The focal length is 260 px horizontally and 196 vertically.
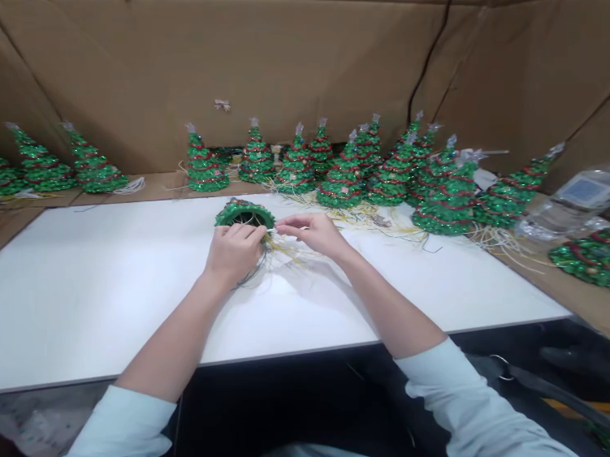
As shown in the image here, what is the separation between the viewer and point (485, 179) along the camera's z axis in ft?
2.36

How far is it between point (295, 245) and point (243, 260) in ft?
0.47

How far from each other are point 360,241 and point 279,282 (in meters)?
0.18

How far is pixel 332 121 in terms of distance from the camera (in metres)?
0.68

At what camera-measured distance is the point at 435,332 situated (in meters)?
0.30

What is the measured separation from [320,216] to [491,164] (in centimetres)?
51.7

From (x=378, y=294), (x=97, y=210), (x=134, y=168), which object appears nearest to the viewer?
(x=378, y=294)

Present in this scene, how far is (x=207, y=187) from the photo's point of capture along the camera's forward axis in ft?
1.93

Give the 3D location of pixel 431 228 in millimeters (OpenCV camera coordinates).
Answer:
(235, -2, 511)

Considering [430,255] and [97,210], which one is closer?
[430,255]

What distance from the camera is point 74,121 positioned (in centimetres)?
53.5

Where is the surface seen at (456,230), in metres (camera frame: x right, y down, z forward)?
(0.277, 0.003, 0.508)

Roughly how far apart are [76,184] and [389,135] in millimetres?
864

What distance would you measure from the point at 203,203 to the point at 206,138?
238mm

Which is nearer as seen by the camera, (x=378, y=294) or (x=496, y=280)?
(x=378, y=294)

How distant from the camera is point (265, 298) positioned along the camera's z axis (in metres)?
0.36

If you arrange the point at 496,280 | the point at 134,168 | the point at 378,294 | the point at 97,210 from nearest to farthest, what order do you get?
the point at 378,294 → the point at 496,280 → the point at 97,210 → the point at 134,168

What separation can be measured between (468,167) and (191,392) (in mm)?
615

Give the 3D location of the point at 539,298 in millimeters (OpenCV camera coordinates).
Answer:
(328, 130, 407)

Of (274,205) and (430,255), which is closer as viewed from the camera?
(430,255)

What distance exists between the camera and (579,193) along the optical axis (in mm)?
457

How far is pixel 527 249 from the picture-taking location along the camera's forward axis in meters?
0.49

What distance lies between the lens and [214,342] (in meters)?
0.30
